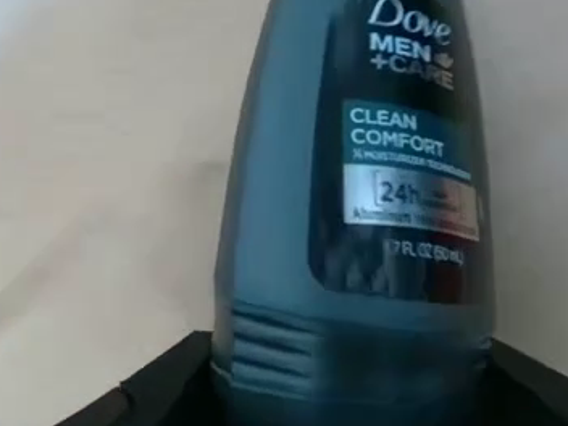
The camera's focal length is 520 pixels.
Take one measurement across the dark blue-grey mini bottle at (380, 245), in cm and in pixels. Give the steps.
Actual size ≈ 4.5 cm
Endpoints: (220, 245), (489, 245)
Size in pixels = 489 - 220 = 269 px
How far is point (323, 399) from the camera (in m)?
0.076
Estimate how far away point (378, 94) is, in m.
0.082
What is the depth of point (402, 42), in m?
0.084
